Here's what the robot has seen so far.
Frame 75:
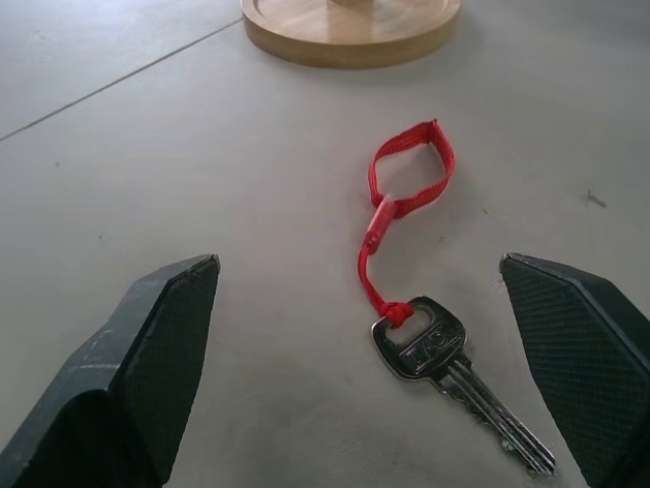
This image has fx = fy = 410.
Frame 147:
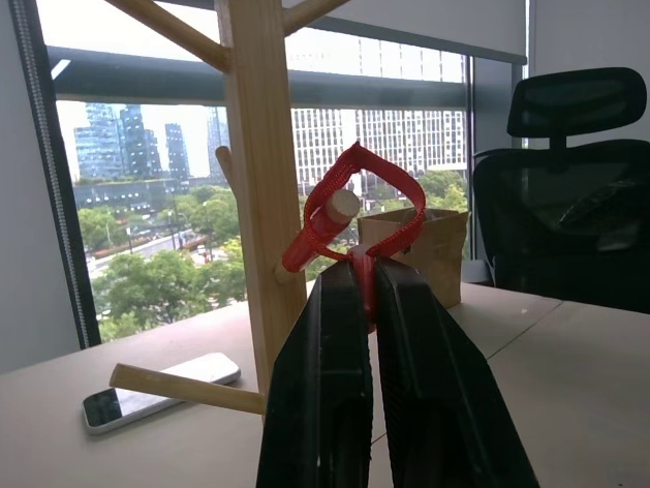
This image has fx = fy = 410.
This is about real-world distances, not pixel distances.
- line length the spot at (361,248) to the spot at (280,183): 2.2 in
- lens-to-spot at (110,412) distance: 15.1 in
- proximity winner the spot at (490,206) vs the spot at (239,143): The spot at (239,143)
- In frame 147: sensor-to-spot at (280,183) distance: 5.9 in
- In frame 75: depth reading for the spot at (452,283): 4.8 in
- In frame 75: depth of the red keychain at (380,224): 5.2 in
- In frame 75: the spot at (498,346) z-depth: 4.3 in
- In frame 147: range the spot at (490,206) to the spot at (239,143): 38.8 in
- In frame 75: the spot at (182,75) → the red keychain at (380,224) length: 5.5 in
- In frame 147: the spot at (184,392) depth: 5.6 in
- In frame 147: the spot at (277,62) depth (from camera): 5.9 in
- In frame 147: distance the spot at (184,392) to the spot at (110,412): 12.0 in
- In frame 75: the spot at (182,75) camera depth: 8.1 in
